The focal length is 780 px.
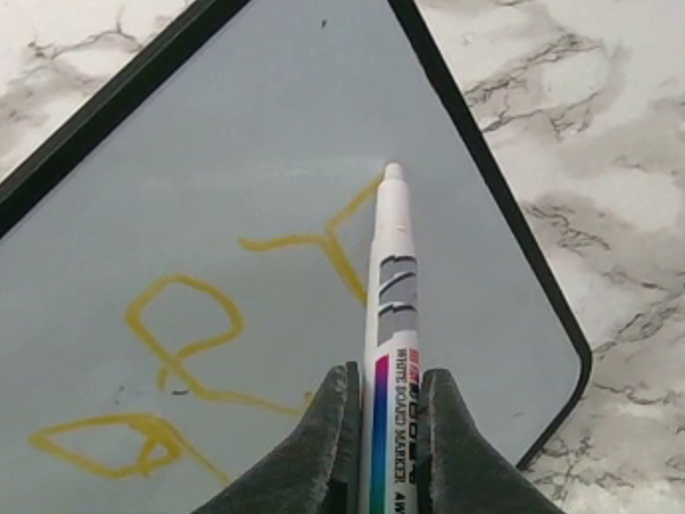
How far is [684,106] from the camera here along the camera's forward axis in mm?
351

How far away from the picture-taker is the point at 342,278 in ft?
0.60

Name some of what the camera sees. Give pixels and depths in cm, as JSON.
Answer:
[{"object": "marker", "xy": [392, 272], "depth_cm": 15.8}, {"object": "whiteboard", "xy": [48, 264], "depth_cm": 14.7}]

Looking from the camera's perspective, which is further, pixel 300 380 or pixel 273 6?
pixel 300 380

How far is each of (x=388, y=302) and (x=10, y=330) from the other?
69mm

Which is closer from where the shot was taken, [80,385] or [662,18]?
[80,385]

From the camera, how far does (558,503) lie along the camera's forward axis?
297mm

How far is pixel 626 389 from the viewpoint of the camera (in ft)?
1.01

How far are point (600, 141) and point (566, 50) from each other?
0.182 ft

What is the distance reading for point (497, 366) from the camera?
23.5 cm

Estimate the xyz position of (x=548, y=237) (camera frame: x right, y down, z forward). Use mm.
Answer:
(93, -9, 343)

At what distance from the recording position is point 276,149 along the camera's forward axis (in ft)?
0.52

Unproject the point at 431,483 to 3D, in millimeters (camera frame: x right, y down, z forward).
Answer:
(11, 27, 91)

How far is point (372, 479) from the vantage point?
0.368ft

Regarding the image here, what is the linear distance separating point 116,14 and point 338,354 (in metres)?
0.34

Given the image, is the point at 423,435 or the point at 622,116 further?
the point at 622,116

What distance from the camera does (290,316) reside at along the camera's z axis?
0.594 feet
